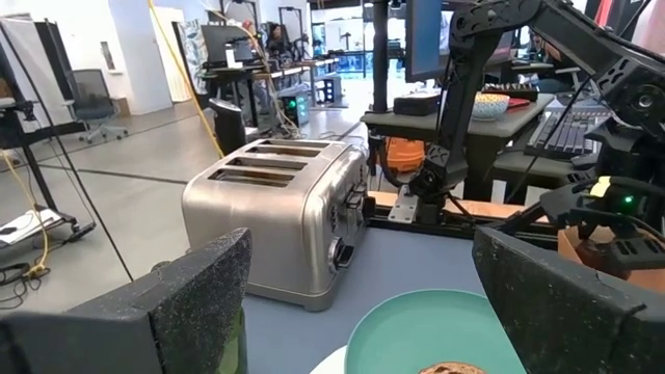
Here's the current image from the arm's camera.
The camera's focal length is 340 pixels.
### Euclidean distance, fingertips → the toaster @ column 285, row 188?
Around 37.7 cm

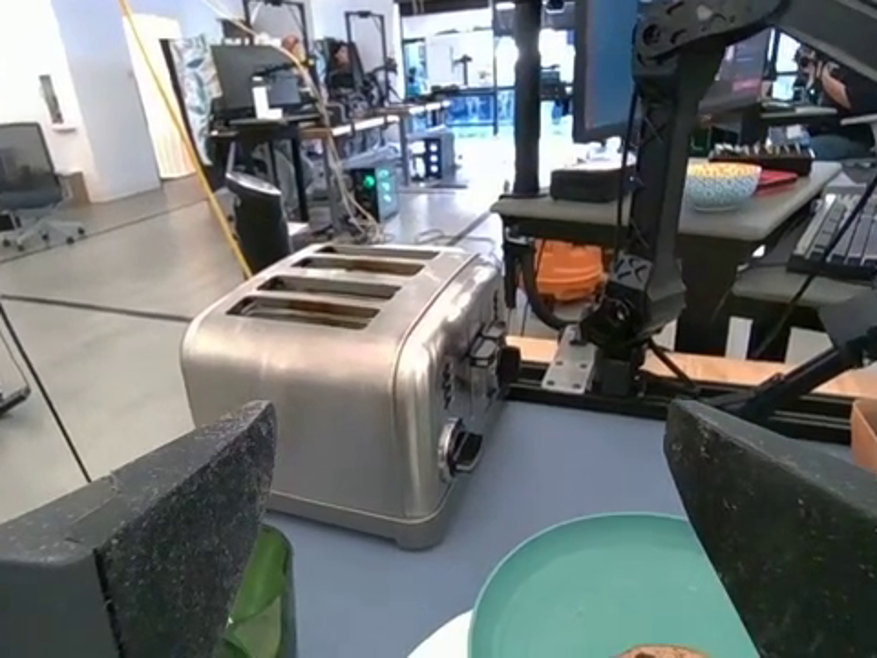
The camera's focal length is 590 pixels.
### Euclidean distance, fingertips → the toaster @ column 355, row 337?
Around 36.8 cm

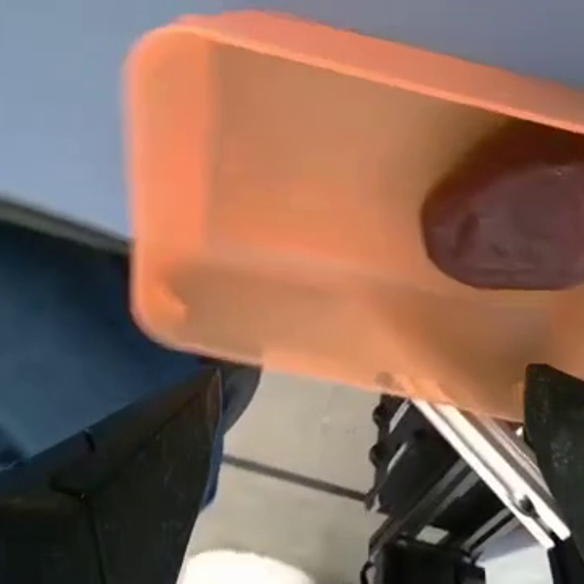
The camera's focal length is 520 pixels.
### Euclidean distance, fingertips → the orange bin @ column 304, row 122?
Around 15.8 cm

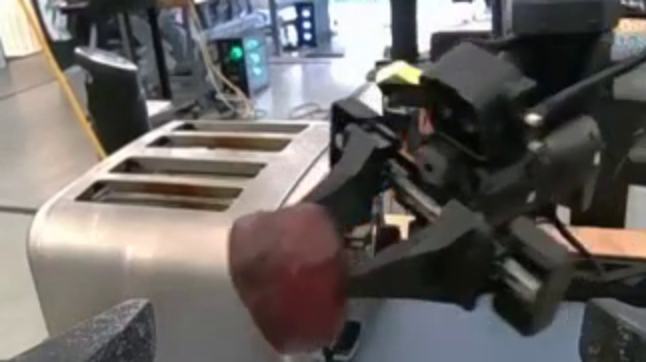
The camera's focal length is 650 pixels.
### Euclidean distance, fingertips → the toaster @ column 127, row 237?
Around 40.4 cm

